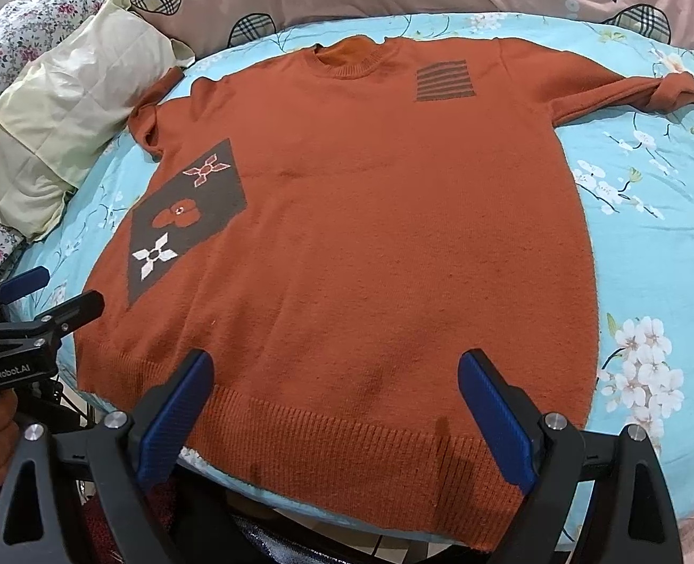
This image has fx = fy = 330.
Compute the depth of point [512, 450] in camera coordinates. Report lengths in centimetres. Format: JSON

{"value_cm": 7.2}

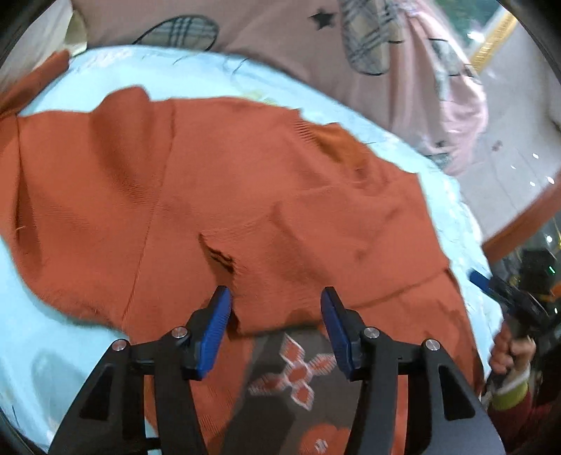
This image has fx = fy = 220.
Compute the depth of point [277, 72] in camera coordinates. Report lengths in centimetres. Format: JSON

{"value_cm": 29.5}

